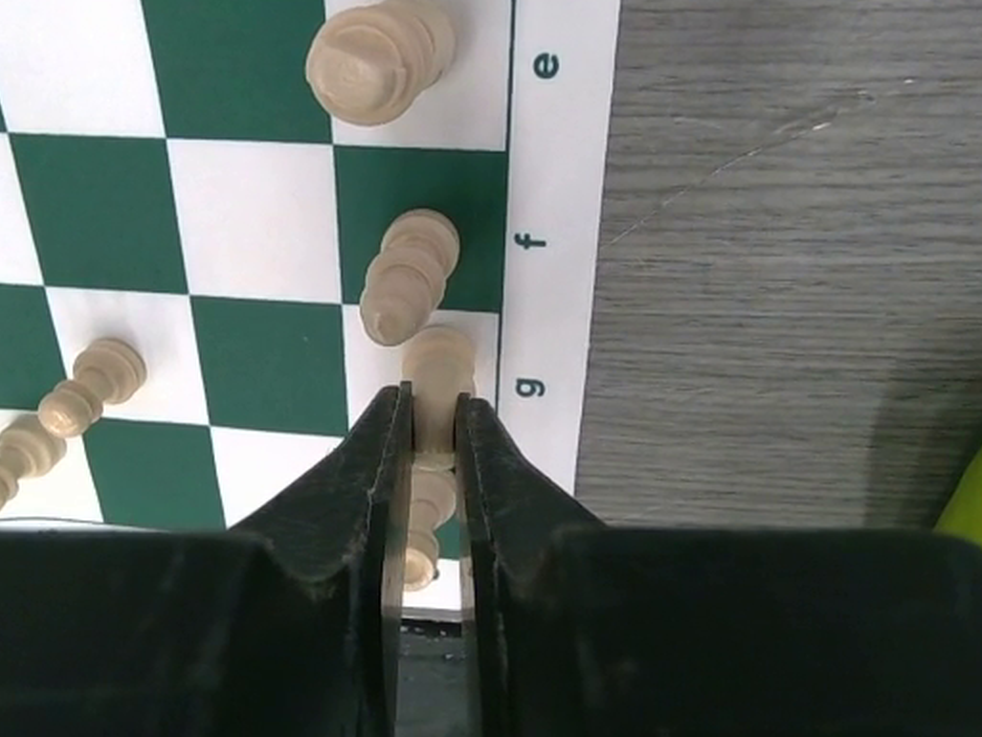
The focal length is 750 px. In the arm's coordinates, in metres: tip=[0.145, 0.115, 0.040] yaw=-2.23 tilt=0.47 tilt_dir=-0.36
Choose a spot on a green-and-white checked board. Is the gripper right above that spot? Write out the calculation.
Green-and-white checked board: at (85, 142)
Going straight down, the gripper lands at: (446, 371)
Error right in the image ≈ -0.080 m
Error up in the image ≈ 0.047 m
Image right, in the arm's axes = (cos(yaw), sin(yaw)) = (cos(-2.23), sin(-2.23)) = (-0.612, -0.790)
Image up, in the arm's axes = (-sin(yaw), cos(yaw)) = (0.790, -0.612)
Move = error right · image right + error up · image up = -0.080 · (-0.612, -0.790) + 0.047 · (0.790, -0.612) = (0.086, 0.034) m
Target = tip + move = (0.145, 0.115) + (0.086, 0.034) = (0.231, 0.149) m
Length of the move = √(0.086² + 0.034²) = 0.092 m
Lined up (within 0.02 m)? 0.092 ≥ 0.02, so no
